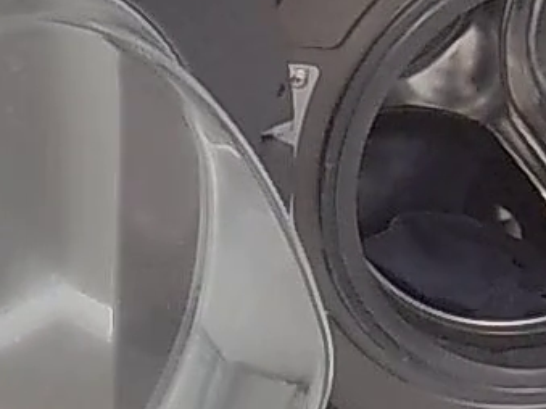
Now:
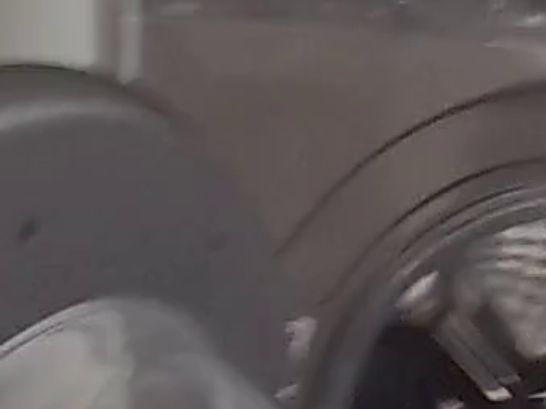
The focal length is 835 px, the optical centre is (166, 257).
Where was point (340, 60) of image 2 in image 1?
out of view
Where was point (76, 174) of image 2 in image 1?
out of view
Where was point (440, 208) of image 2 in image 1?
out of view
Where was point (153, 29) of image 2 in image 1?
out of view
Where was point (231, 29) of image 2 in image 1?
out of view
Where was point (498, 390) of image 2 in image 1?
out of view
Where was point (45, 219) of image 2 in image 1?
out of view
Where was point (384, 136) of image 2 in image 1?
out of view
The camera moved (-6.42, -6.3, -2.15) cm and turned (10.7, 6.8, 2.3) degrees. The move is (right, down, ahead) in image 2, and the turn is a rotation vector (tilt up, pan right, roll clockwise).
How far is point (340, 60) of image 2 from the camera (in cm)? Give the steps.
Same point in image 1: out of view, so can't triangulate
Estimated depth ≈ 47.9 cm
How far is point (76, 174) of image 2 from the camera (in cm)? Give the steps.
Same point in image 1: out of view, so can't triangulate
Estimated depth ≈ 27.9 cm
